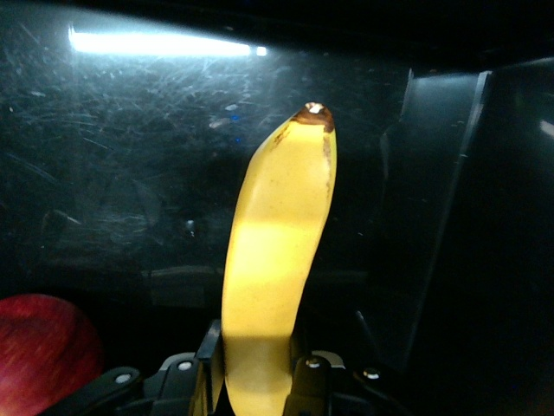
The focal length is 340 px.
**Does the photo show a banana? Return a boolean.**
True

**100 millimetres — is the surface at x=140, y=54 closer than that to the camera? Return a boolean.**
False

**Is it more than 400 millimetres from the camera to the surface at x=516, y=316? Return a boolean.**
False

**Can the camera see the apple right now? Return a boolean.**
True

